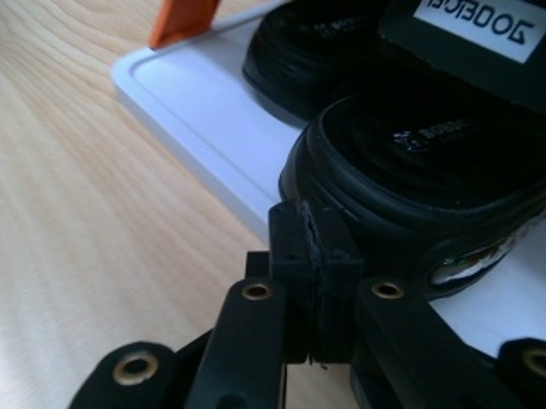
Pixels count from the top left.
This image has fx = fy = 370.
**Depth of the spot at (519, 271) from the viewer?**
Roughly 4.9 inches.

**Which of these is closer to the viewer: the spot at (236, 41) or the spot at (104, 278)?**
The spot at (104, 278).

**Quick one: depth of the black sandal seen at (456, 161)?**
I'd estimate 4.3 inches.

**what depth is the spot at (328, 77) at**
Somewhere near 6.3 inches.

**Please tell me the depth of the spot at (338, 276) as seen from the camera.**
I'd estimate 2.8 inches.

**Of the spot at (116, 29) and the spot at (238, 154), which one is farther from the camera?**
The spot at (116, 29) is the farther one.

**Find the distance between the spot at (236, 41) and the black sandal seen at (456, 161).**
They're about 6.1 inches apart.

